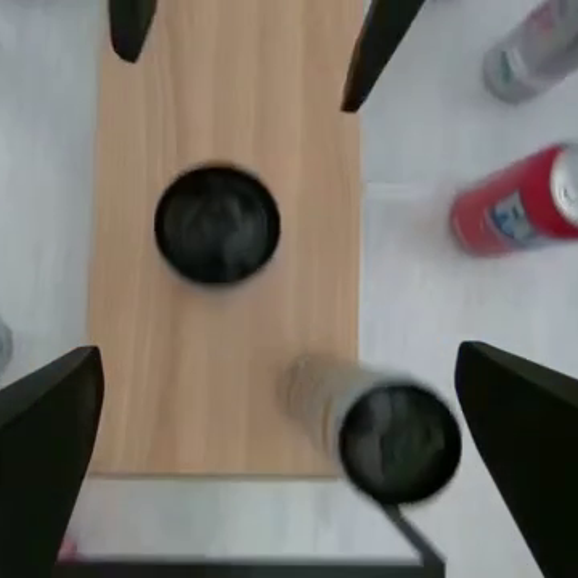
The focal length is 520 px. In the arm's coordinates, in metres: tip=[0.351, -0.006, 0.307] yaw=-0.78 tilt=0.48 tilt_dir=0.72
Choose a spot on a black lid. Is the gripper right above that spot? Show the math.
Black lid: pixel (219, 222)
Where the gripper would land: (235, 358)
Gap right in the picture ≈ -0.012 m
Gap up in the picture ≈ 0.059 m
Picture right, in the arm's axes = (cos(yaw), sin(yaw)) = (cos(-0.78), sin(-0.78)) = (0.711, -0.703)
Picture up, in the arm's axes = (-sin(yaw), cos(yaw)) = (0.703, 0.711)
Move = gap right × picture right + gap up × picture up = -0.012 × (0.711, -0.703) + 0.059 × (0.703, 0.711) = (0.033, 0.050) m
Goal = tip + move = (0.351, -0.006) + (0.033, 0.050) = (0.384, 0.044) m
Length of the move = √(0.033² + 0.050²) = 0.060 m
Lined up (within 0.02 m)? 0.060 ≥ 0.02, so no
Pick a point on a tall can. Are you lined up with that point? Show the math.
Tall can: pixel (572, 29)
Where the gripper would land: (235, 358)
Gap right in the picture ≈ 0.227 m
Gap up in the picture ≈ 0.222 m
Picture right, in the arm's axes = (cos(yaw), sin(yaw)) = (cos(-0.78), sin(-0.78)) = (0.711, -0.703)
Picture up, in the arm's axes = (-sin(yaw), cos(yaw)) = (0.703, 0.711)
Move = gap right × picture right + gap up × picture up = 0.227 × (0.711, -0.703) + 0.222 × (0.703, 0.711) = (0.317, -0.002) m
Goal = tip + move = (0.351, -0.006) + (0.317, -0.002) = (0.668, -0.008) m
Length of the move = √(0.317² + (-0.002)²) = 0.317 m
Lined up (within 0.02 m)? 0.317 ≥ 0.02, so no
